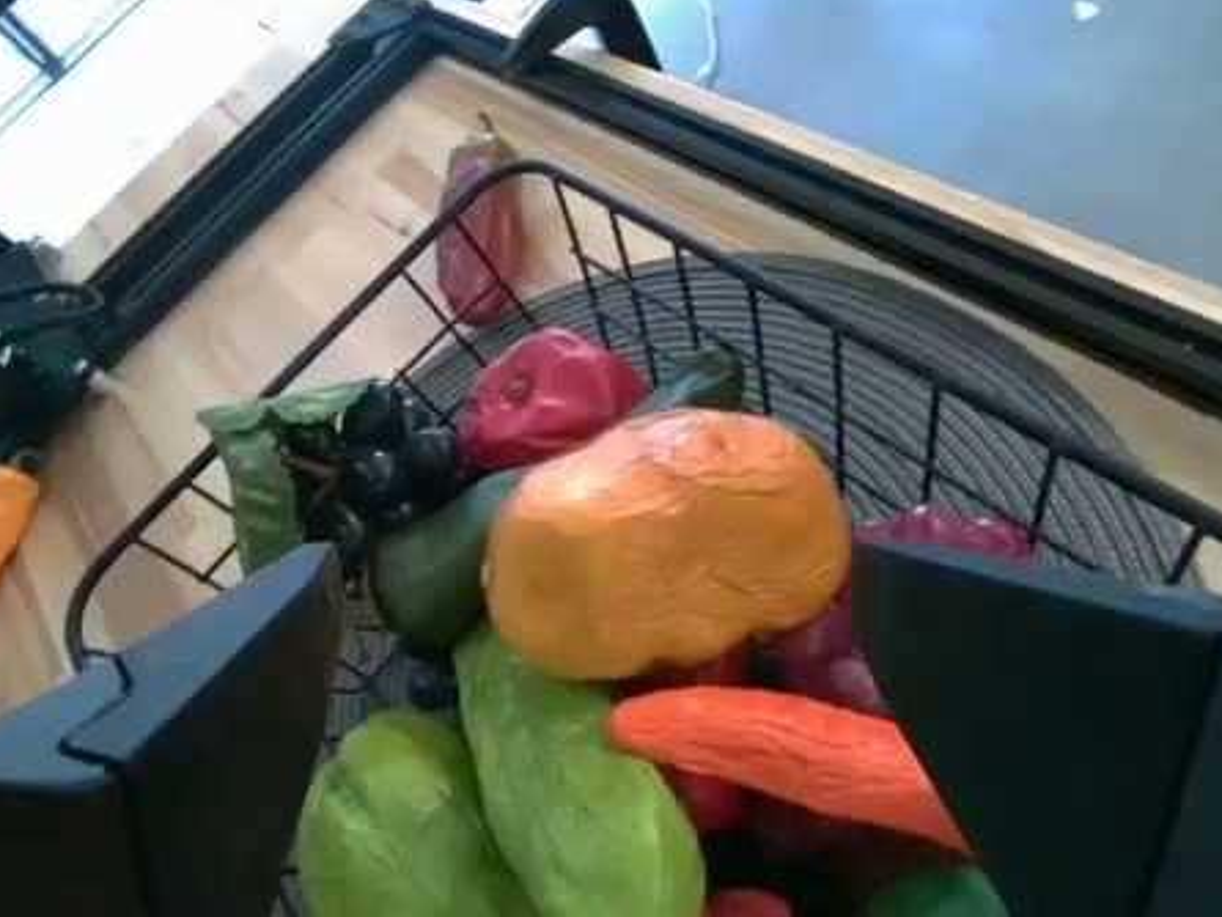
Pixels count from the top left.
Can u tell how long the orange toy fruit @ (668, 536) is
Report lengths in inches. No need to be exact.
Probably 3 inches.
